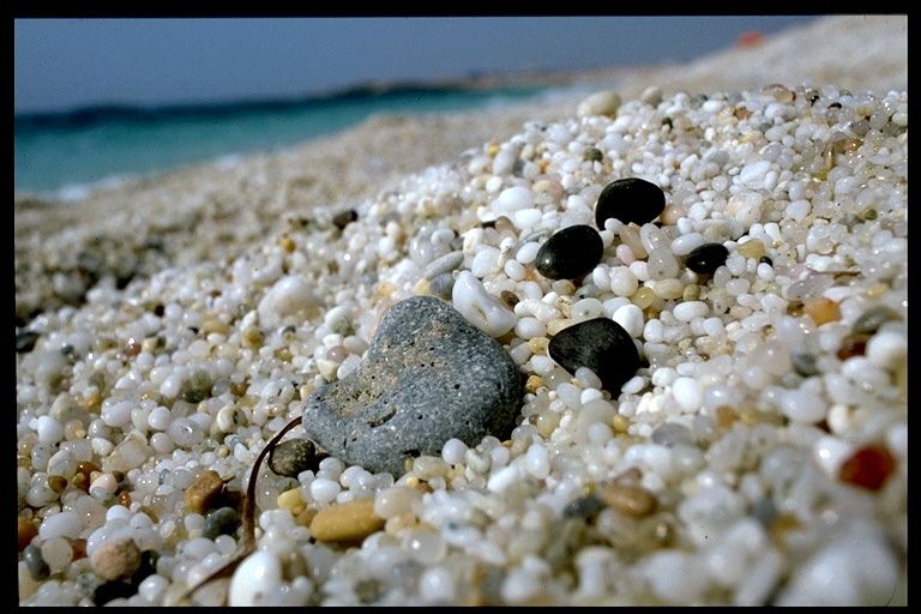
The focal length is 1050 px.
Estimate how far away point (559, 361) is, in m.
0.234
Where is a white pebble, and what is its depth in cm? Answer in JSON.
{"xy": [481, 306], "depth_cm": 25.0}
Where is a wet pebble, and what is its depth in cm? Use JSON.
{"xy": [416, 390], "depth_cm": 23.1}
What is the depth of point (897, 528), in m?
0.169
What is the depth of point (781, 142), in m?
0.271
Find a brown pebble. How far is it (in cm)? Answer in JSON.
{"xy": [347, 522], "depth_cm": 20.7}
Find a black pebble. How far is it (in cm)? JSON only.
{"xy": [597, 351], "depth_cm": 22.9}
